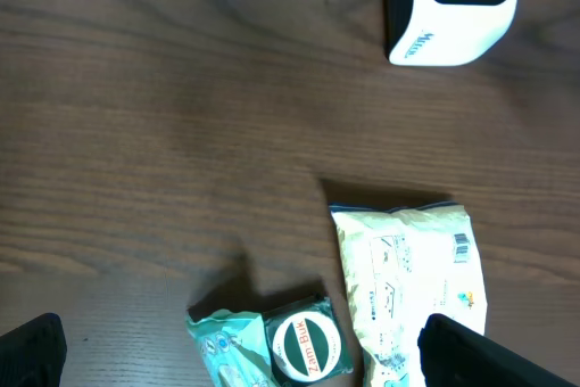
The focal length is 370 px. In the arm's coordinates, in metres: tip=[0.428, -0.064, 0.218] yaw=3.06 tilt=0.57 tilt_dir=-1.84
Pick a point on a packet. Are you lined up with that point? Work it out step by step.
Packet: pixel (409, 254)
Where the gripper would land: (207, 272)
Error right in the image ≈ 0.148 m
Error up in the image ≈ 0.017 m
Image right, in the arm's axes = (cos(yaw), sin(yaw)) = (cos(3.06), sin(3.06)) = (-0.997, 0.082)
Image up, in the arm's axes = (-sin(yaw), cos(yaw)) = (-0.082, -0.997)
Move = error right * image right + error up * image up = 0.148 * (-0.997, 0.082) + 0.017 * (-0.082, -0.997) = (-0.149, -0.005) m
New position = tip + move = (0.428, -0.064) + (-0.149, -0.005) = (0.279, -0.069) m
Length of the move = sqrt((-0.149)^2 + (-0.005)^2) = 0.149 m
Lined up (within 0.02 m)? 0.149 >= 0.02, so no
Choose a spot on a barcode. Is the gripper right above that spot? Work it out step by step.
Barcode: pixel (460, 238)
Where the gripper would land: (207, 272)
Error right in the image ≈ 0.199 m
Error up in the image ≈ 0.030 m
Image right, in the arm's axes = (cos(yaw), sin(yaw)) = (cos(3.06), sin(3.06)) = (-0.997, 0.082)
Image up, in the arm's axes = (-sin(yaw), cos(yaw)) = (-0.082, -0.997)
Move = error right * image right + error up * image up = 0.199 * (-0.997, 0.082) + 0.030 * (-0.082, -0.997) = (-0.201, -0.014) m
New position = tip + move = (0.428, -0.064) + (-0.201, -0.014) = (0.227, -0.078) m
Length of the move = sqrt((-0.201)^2 + (-0.014)^2) = 0.201 m
Lined up (within 0.02 m)? 0.201 >= 0.02, so no
